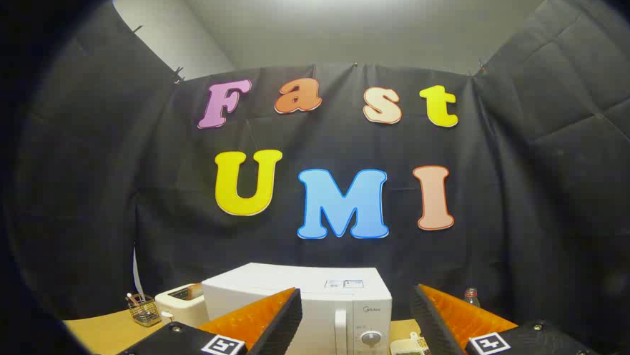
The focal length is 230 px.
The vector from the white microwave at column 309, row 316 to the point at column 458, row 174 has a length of 32.1 inches.
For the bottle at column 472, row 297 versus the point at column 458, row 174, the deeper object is the point at column 458, row 174.
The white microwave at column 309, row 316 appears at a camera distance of 14.0 inches.
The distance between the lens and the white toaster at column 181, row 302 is 16.9 inches.
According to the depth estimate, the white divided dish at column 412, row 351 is 14.7 inches from the camera.
